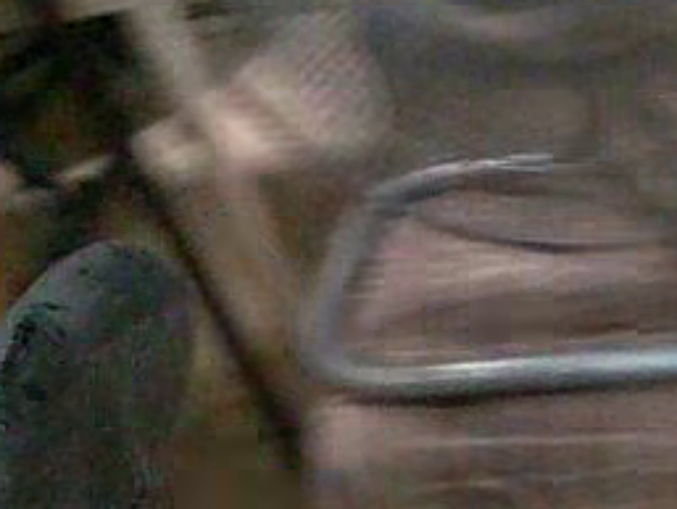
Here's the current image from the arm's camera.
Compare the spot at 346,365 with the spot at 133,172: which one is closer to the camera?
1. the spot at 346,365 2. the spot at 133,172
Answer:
1.
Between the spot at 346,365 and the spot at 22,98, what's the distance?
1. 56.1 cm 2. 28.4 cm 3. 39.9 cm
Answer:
3.
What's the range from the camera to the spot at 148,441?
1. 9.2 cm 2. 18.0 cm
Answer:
1.
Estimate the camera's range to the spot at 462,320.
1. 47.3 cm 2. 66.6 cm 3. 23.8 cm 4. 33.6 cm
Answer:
2.
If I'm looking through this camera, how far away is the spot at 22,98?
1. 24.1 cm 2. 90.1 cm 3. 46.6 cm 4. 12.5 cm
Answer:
2.
